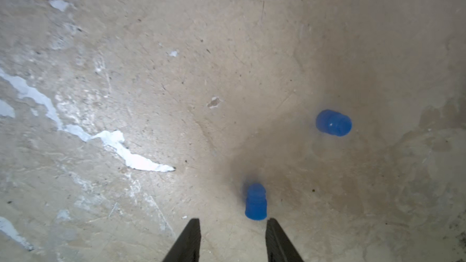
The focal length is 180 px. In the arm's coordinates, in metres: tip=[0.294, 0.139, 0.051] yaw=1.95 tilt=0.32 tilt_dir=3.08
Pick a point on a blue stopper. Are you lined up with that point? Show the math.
Blue stopper: pixel (257, 200)
Going straight down, the gripper lands at: (225, 190)
Offset right in the picture: about 0.021 m
Offset up in the picture: about -0.003 m
Picture right, in the arm's axes = (cos(yaw), sin(yaw)) = (cos(1.95), sin(1.95)) = (-0.370, 0.929)
Picture up, in the arm's axes = (-sin(yaw), cos(yaw)) = (-0.929, -0.370)
Move = offset right * picture right + offset up * picture up = 0.021 * (-0.370, 0.929) + (-0.003) * (-0.929, -0.370) = (-0.005, 0.021) m
New position = tip + move = (0.294, 0.139) + (-0.005, 0.021) = (0.289, 0.160) m
Distance to move = sqrt((-0.005)^2 + 0.021^2) = 0.022 m
Lined up (within 0.02 m)? 0.022 >= 0.02, so no
